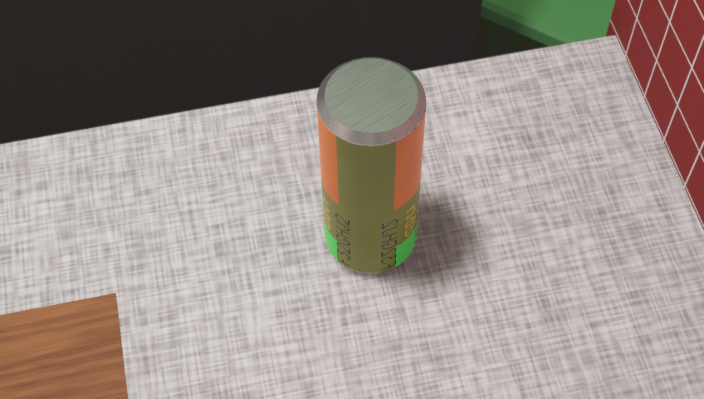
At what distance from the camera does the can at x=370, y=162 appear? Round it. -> Roughly 54 centimetres
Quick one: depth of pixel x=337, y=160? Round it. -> Roughly 55 centimetres
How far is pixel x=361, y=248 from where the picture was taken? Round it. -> Roughly 61 centimetres
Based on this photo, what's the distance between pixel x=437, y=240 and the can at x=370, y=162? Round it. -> Roughly 12 centimetres
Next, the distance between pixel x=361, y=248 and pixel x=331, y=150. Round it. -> Roughly 8 centimetres
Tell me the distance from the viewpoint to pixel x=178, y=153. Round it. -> Roughly 68 centimetres
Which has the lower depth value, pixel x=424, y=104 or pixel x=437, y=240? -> Pixel x=424, y=104
